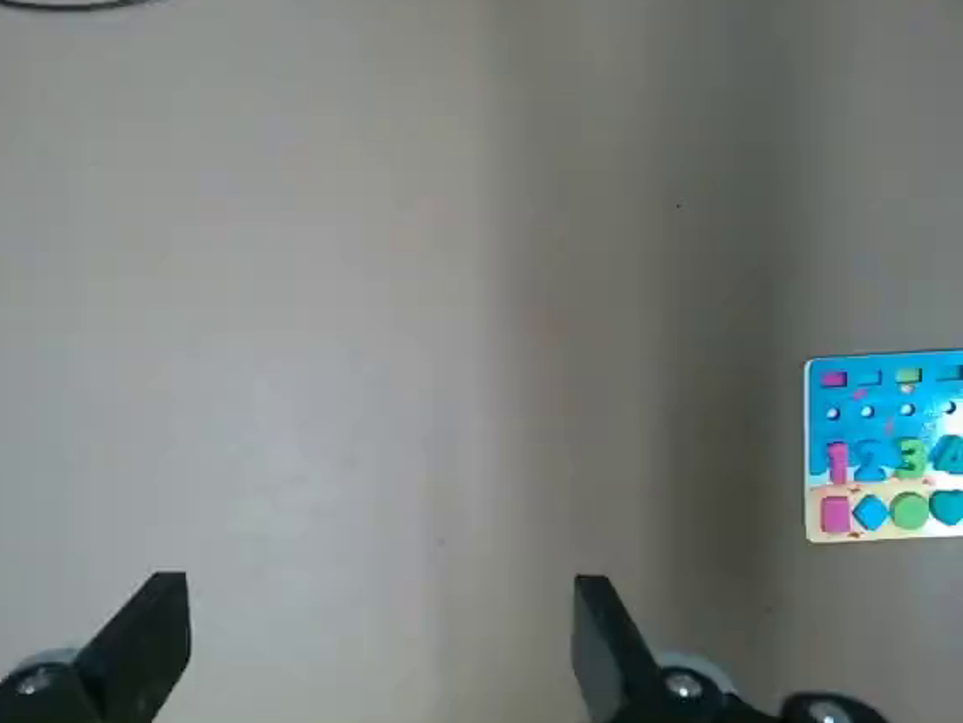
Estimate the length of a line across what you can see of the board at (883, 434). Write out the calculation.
Actual size ≈ 17.8 cm
Edge pixels: (883, 353), (883, 539)
Size in pixels = 539 - 353 = 186 px
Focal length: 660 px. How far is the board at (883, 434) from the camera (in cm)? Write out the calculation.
Distance from the camera = focal length · actual size / size in pixels = 660 · 17.8 / 186 = 63.2 cm
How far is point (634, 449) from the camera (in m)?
0.626
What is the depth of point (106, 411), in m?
0.631
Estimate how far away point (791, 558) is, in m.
0.632
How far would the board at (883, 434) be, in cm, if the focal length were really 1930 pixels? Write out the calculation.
Distance from the camera = focal length · actual size / size in pixels = 1930 · 17.8 / 186 = 184.7 cm
